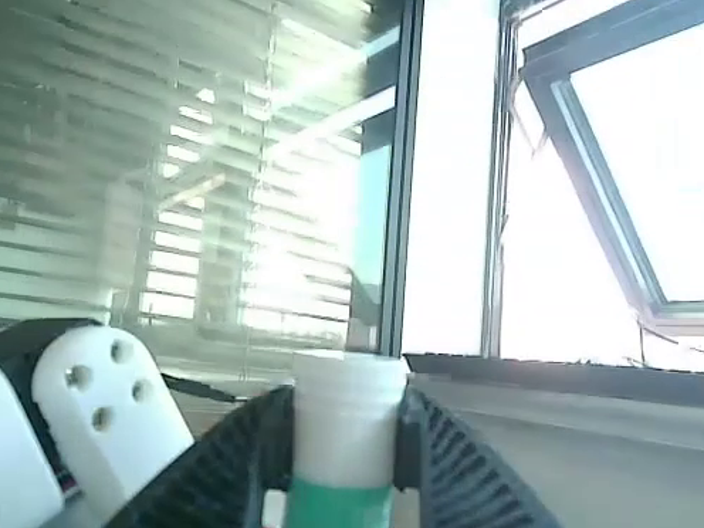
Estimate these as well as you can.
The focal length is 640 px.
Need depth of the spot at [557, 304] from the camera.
About 934 mm.
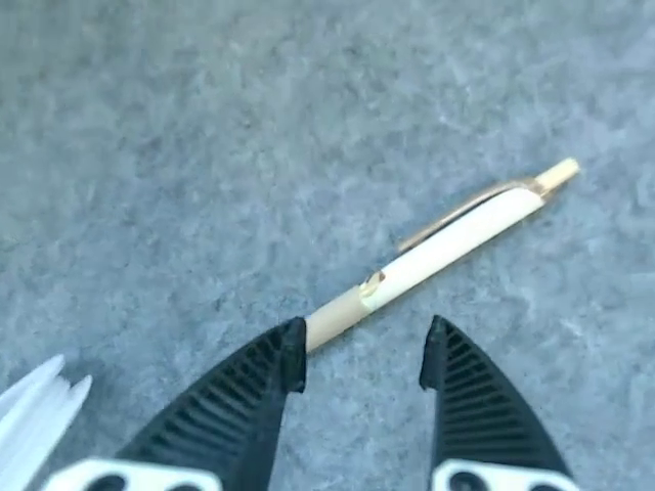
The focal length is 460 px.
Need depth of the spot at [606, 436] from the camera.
About 147 mm.
